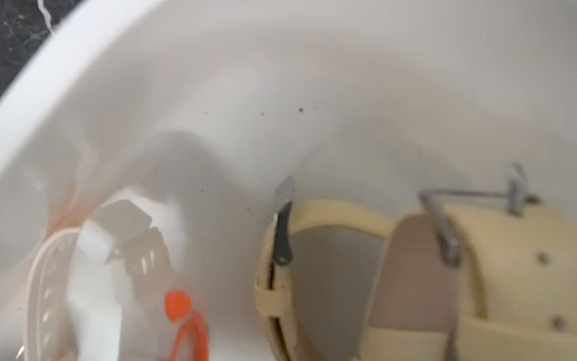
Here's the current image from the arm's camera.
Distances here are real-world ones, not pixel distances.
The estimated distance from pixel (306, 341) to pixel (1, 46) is 10 centimeters.
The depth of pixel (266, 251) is 11 centimeters.
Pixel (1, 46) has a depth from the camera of 11 centimeters.
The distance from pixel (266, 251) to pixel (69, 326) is 5 centimeters.
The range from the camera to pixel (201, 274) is 12 centimeters.
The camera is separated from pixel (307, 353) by 12 centimeters.
